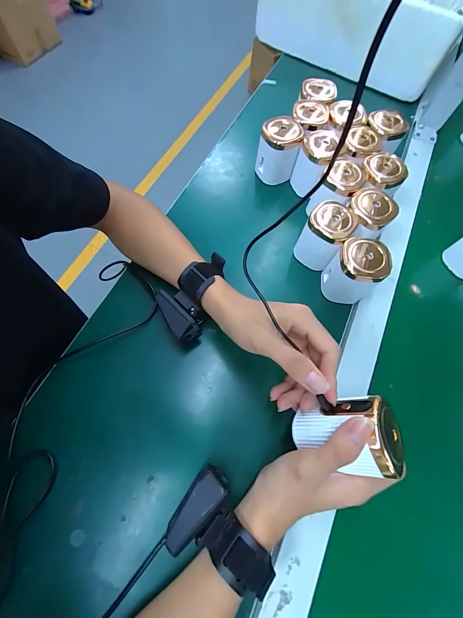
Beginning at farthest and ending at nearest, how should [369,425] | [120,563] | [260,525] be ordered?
[120,563] > [260,525] > [369,425]

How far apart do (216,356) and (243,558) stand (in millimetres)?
193

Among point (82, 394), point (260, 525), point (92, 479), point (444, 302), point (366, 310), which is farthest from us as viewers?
point (444, 302)

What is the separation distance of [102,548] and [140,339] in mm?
209

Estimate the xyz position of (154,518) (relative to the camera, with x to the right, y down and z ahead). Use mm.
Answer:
(-81, 215, 275)

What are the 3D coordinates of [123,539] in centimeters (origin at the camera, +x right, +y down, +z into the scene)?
(-10.6, 22.4, 26.0)

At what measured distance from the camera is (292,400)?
256 millimetres

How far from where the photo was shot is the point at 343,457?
203 millimetres

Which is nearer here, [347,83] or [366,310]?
[366,310]

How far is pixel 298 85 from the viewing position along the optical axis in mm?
546

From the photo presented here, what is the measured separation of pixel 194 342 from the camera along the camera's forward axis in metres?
0.34

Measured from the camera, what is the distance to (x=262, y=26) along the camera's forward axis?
2.021 feet

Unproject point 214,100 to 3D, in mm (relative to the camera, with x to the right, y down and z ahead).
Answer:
(-112, -1303, 1683)

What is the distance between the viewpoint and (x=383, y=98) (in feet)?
1.83

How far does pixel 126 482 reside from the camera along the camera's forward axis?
294 millimetres

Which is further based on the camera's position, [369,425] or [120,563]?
[120,563]

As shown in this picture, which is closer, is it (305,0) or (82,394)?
(82,394)

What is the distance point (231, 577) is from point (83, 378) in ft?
0.81

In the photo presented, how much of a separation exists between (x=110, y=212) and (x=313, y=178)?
0.30 meters

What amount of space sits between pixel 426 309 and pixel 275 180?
50.5 cm

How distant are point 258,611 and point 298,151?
521 millimetres

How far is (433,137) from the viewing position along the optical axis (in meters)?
0.50

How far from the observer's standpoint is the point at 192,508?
0.795 feet
